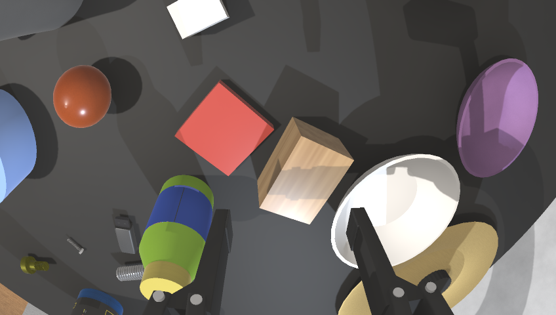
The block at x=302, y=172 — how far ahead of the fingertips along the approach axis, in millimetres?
roughly 43 mm

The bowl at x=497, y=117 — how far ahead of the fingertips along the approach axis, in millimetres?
roughly 93 mm

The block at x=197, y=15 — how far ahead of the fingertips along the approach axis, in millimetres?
roughly 50 mm

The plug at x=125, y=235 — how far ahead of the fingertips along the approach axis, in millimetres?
roughly 55 mm

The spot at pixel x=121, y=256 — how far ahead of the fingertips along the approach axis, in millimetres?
roughly 63 mm

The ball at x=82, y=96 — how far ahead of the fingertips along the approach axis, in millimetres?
roughly 29 mm

